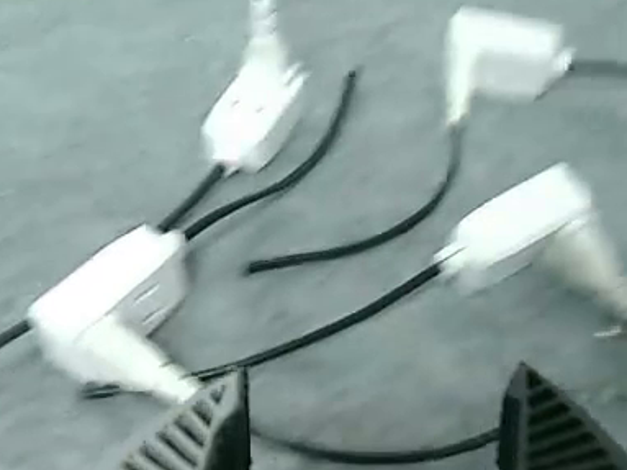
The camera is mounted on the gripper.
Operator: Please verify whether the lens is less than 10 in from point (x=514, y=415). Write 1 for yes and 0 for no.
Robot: 1
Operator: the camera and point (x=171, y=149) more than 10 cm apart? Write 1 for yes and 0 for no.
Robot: 1
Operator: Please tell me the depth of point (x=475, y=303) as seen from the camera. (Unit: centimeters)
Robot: 23.1 cm
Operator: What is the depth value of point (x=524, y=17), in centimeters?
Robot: 31.8 cm
